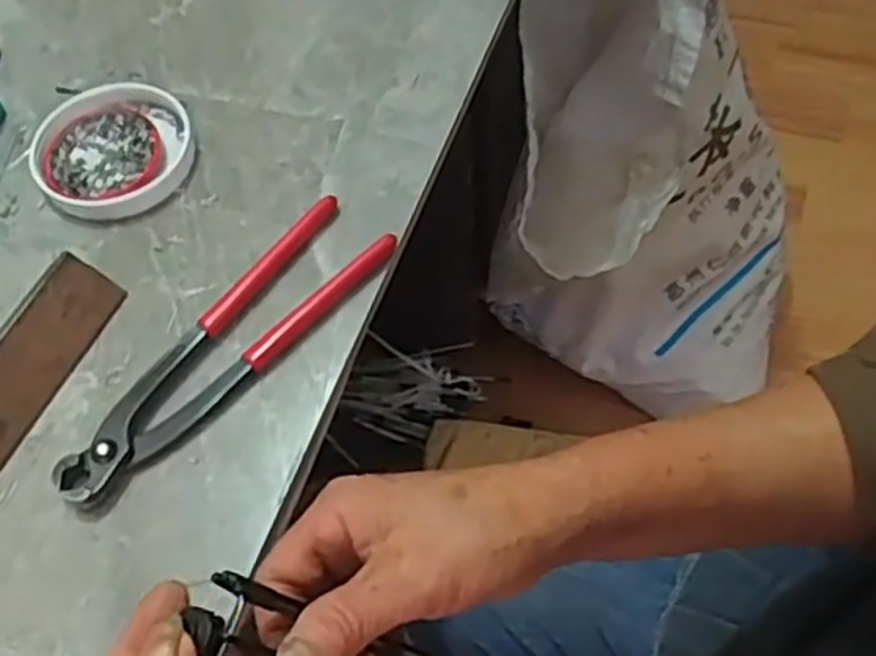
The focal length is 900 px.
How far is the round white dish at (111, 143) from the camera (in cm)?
50.8
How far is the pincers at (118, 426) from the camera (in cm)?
44.3
